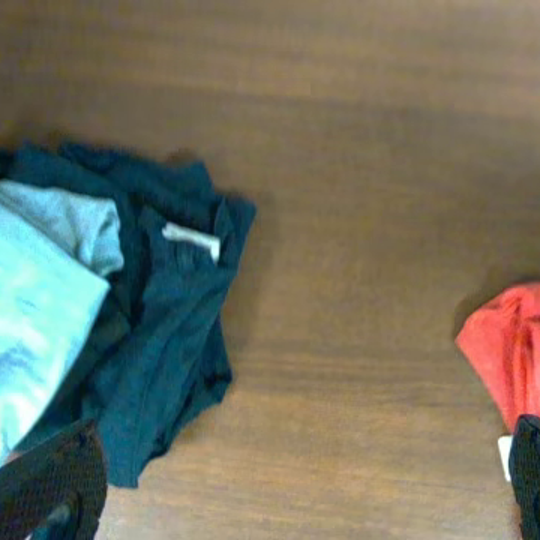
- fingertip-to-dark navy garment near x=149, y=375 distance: 28.1 cm
